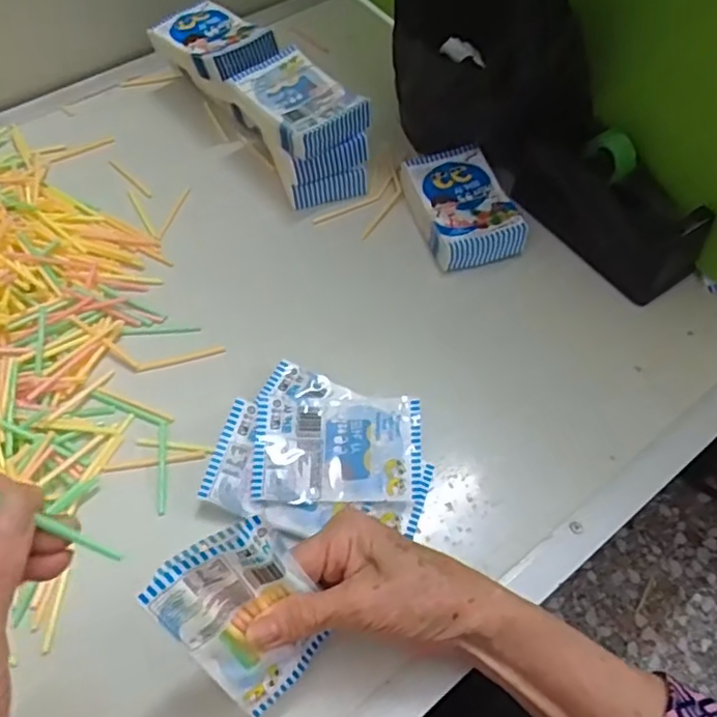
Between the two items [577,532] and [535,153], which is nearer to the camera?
[577,532]

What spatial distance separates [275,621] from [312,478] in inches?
4.15

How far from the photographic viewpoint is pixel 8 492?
23.4cm

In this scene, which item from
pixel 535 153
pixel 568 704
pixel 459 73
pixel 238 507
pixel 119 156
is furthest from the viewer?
pixel 119 156

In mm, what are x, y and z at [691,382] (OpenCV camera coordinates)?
(238, 17, 456)

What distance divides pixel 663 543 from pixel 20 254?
3.358ft

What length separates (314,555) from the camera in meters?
0.320

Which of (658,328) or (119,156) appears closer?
(658,328)

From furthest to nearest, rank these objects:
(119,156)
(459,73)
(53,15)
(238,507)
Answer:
1. (53,15)
2. (119,156)
3. (459,73)
4. (238,507)

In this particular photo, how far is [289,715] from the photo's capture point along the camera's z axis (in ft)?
1.125

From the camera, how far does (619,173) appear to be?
0.485m

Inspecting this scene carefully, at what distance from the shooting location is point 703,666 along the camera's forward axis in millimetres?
948

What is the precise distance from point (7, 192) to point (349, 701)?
1.513 ft

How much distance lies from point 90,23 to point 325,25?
0.269 metres

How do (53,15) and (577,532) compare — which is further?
(53,15)

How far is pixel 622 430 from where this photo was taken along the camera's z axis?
0.456m

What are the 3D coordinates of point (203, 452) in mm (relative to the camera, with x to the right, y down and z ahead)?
(-102, 62, 423)

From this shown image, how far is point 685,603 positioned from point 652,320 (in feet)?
2.367

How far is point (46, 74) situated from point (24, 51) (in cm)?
3.0

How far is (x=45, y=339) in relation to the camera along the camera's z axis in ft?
1.511

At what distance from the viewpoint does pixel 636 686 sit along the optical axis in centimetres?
31.6

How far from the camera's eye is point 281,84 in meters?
0.534

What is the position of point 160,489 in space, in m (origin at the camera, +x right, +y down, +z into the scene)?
(-0.126, 0.083, 0.407)
